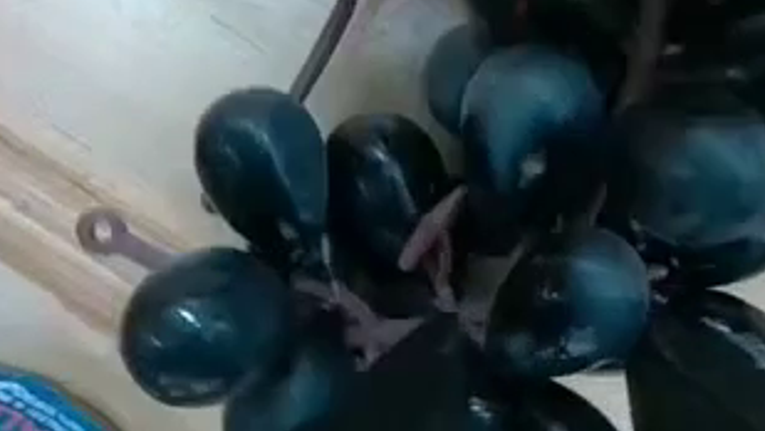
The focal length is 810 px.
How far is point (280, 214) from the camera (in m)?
0.102
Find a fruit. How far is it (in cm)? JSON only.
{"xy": [204, 325], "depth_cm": 9.5}
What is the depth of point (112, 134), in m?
0.139
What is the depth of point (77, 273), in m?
0.148
